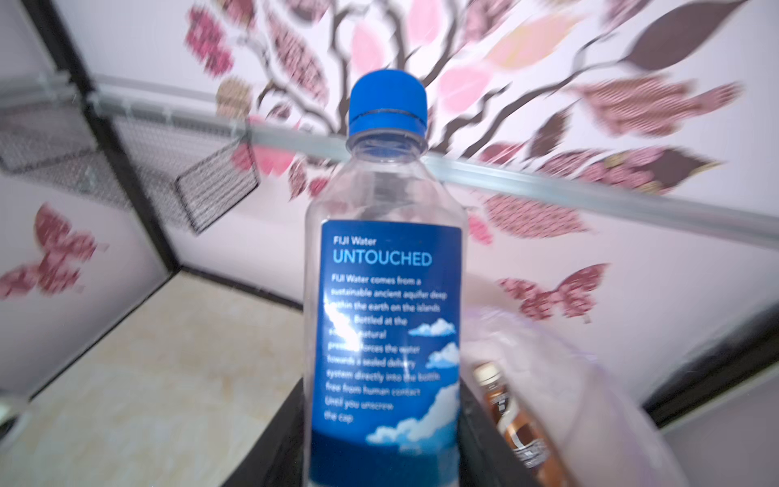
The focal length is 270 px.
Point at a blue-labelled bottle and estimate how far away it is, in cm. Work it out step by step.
Pixel: (385, 220)
Edges: (305, 277), (461, 280)
Size in the image = sqrt((461 - 305)**2 + (280 - 277)**2) = 156 px
True size ~ 4.4 cm
Depth = focal length * true size / size in the image = 270 * 4.4 / 156 = 7.6 cm
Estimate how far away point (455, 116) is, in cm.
38.6
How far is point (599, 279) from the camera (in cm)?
47.1
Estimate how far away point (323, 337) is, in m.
0.071
